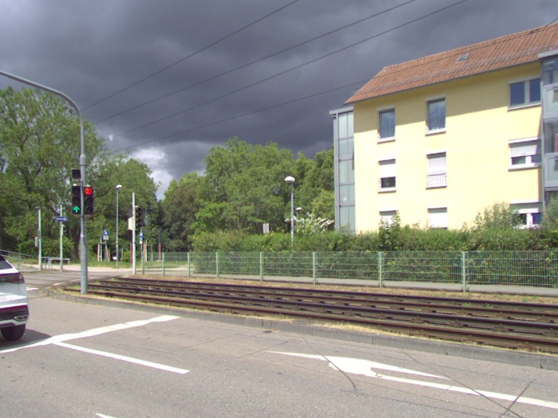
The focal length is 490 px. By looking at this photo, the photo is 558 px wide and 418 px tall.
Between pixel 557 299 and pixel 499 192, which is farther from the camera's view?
pixel 499 192

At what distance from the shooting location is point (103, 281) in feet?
69.9

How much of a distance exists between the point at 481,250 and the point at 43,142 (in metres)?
50.9

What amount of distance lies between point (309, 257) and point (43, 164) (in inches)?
1494

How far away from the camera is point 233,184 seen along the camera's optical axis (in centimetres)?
7941

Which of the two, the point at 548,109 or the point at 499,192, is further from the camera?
the point at 499,192

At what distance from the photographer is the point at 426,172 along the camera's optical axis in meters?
25.1

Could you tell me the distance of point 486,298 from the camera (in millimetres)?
12835

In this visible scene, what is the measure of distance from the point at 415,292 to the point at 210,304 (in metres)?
5.96

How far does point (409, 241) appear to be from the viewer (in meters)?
17.3

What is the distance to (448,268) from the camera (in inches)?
653

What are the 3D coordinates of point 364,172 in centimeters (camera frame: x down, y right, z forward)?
(-188, 453, 2700)

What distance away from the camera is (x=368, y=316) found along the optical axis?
1059cm

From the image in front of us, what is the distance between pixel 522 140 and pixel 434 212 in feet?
15.7

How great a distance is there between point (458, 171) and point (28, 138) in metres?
38.8

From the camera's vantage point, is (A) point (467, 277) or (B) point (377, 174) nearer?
(A) point (467, 277)

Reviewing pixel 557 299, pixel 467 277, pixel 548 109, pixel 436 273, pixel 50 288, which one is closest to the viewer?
pixel 50 288

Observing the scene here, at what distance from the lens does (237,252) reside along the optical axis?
74.0ft

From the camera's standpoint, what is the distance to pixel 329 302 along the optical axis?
13.4 meters

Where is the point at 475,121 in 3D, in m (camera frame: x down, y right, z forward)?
(-3.90, 8.99, 23.82)

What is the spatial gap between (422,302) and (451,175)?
1295 centimetres

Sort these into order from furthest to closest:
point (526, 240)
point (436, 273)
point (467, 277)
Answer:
1. point (436, 273)
2. point (526, 240)
3. point (467, 277)

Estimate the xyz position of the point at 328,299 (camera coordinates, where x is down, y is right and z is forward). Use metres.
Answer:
(2.36, 1.28, 13.06)
